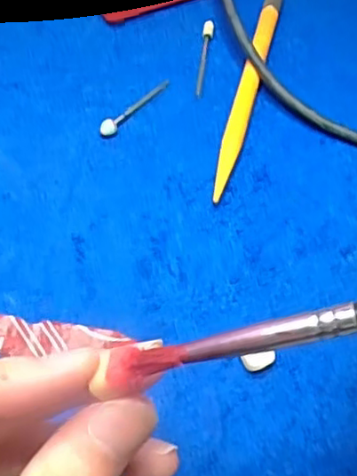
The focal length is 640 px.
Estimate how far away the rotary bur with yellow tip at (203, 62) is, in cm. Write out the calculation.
Opposite edges: (209, 19), (200, 96)
Actual span ≈ 3.6 cm
Span in pixels = √((209 - 200)² + (96 - 19)²) = 78 px
Depth = focal length × actual span / span in pixels = 640 × 3.6 / 78 = 29.5 cm
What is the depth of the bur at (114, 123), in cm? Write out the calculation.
Opposite edges: (103, 137), (165, 81)
Actual span ≈ 3.7 cm
Span in pixels = √((165 - 103)² + (137 - 81)²) = 84 px
Depth = focal length × actual span / span in pixels = 640 × 3.7 / 84 = 28.2 cm
